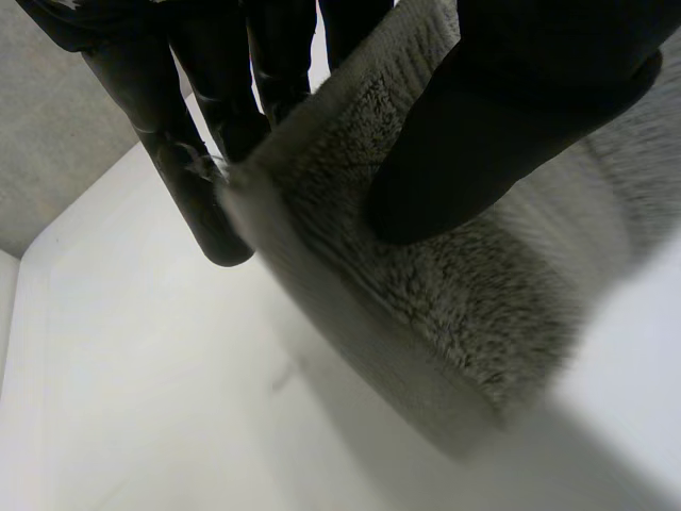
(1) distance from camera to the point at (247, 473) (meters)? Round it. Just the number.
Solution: 0.21
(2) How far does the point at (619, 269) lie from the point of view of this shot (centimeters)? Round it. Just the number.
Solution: 17
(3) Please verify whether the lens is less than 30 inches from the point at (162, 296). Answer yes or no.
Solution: yes
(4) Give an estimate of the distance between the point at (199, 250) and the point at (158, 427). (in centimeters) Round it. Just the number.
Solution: 15
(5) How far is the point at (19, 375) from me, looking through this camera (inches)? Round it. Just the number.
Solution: 16
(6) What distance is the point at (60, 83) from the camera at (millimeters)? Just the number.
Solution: 577
